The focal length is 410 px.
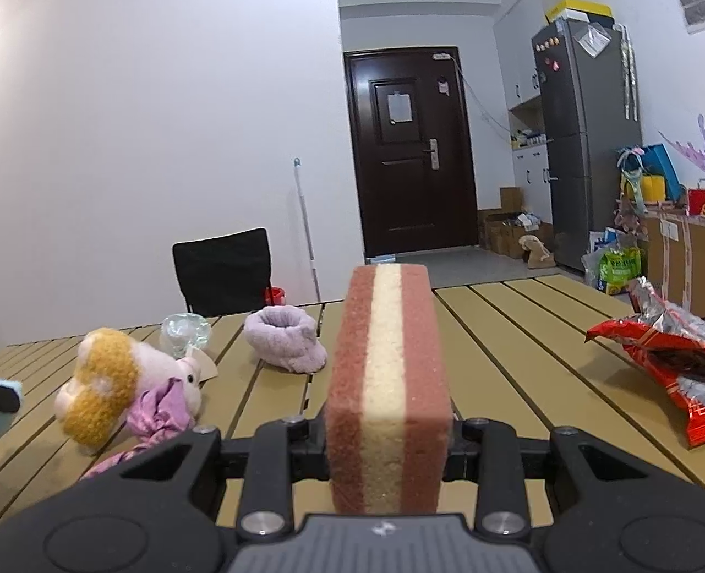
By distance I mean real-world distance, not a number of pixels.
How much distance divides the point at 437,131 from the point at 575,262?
209.0 cm

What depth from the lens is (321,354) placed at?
0.412 meters

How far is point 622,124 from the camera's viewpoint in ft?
7.045

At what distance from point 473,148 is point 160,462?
14.208 ft

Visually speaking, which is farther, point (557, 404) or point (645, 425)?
point (557, 404)

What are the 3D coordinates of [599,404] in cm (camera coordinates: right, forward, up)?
(18.7, 26.2, -8.9)

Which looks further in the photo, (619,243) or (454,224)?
(454,224)

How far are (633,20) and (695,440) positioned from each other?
120.70 inches

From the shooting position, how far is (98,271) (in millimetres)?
1857

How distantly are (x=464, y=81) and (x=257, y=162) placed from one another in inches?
118.91

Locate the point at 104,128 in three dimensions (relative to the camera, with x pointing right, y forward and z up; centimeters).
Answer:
(-128.4, 170.5, 81.5)

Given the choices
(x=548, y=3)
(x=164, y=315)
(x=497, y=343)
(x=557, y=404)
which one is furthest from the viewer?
(x=548, y=3)

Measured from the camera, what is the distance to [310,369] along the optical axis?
400 mm

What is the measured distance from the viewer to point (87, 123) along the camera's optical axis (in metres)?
1.692

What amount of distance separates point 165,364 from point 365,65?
4.210 m

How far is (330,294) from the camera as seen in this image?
6.161ft

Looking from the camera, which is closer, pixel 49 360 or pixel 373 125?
pixel 49 360

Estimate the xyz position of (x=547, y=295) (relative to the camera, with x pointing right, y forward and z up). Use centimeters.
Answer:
(28.3, 54.8, -1.2)

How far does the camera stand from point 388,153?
13.028 ft

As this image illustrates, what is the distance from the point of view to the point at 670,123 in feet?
6.024

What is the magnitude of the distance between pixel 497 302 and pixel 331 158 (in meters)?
1.378

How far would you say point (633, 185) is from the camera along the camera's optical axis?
6.297 ft

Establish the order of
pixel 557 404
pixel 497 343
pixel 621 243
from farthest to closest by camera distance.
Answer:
pixel 621 243 > pixel 497 343 > pixel 557 404
